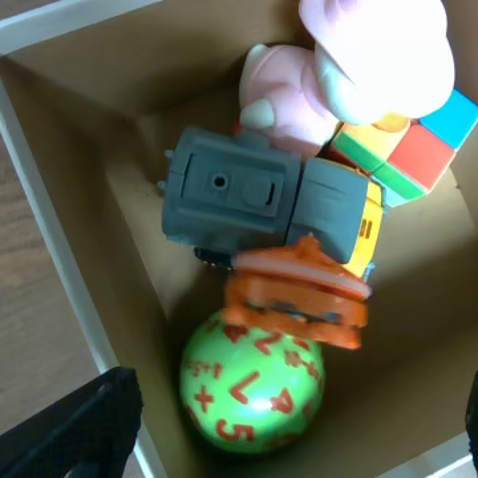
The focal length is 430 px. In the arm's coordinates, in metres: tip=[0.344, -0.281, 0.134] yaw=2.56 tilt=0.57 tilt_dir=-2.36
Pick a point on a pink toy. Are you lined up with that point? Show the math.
Pink toy: at (375, 72)
Spot straight below the gripper: (268, 342)
Error right in the picture: about 0.033 m
Error up in the picture: about 0.099 m
Picture right, in the arm's axes = (cos(yaw), sin(yaw)) = (cos(2.56), sin(2.56)) = (-0.836, 0.549)
Picture up, in the arm's axes = (-sin(yaw), cos(yaw)) = (-0.549, -0.836)
Move = error right * picture right + error up * picture up = 0.033 * (-0.836, 0.549) + 0.099 * (-0.549, -0.836) = (-0.082, -0.065) m
Target = tip + move = (0.344, -0.281) + (-0.082, -0.065) = (0.262, -0.346) m
Distance to move = sqrt((-0.082)^2 + (-0.065)^2) = 0.105 m
Lined up (within 0.02 m)? 0.105 >= 0.02, so no
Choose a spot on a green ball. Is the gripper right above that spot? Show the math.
Green ball: at (254, 376)
Spot straight below the gripper: (268, 342)
Error right in the picture: about -0.006 m
Error up in the picture: about -0.013 m
Picture right, in the arm's axes = (cos(yaw), sin(yaw)) = (cos(2.56), sin(2.56)) = (-0.836, 0.549)
Picture up, in the arm's axes = (-sin(yaw), cos(yaw)) = (-0.549, -0.836)
Move = error right * picture right + error up * picture up = -0.006 * (-0.836, 0.549) + (-0.013) * (-0.549, -0.836) = (0.012, 0.008) m
Target = tip + move = (0.344, -0.281) + (0.012, 0.008) = (0.356, -0.273) m
Distance to move = sqrt(0.012^2 + 0.008^2) = 0.014 m
Lined up (within 0.02 m)? 0.014 < 0.02, so yes
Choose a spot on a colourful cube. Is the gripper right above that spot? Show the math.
Colourful cube: at (450, 121)
Spot straight below the gripper: (268, 342)
Error right in the picture: about 0.081 m
Error up in the picture: about 0.097 m
Picture right, in the arm's axes = (cos(yaw), sin(yaw)) = (cos(2.56), sin(2.56)) = (-0.836, 0.549)
Picture up, in the arm's axes = (-sin(yaw), cos(yaw)) = (-0.549, -0.836)
Move = error right * picture right + error up * picture up = 0.081 * (-0.836, 0.549) + 0.097 * (-0.549, -0.836) = (-0.121, -0.037) m
Target = tip + move = (0.344, -0.281) + (-0.121, -0.037) = (0.223, -0.318) m
Distance to move = sqrt((-0.121)^2 + (-0.037)^2) = 0.127 m
Lined up (within 0.02 m)? 0.127 >= 0.02, so no
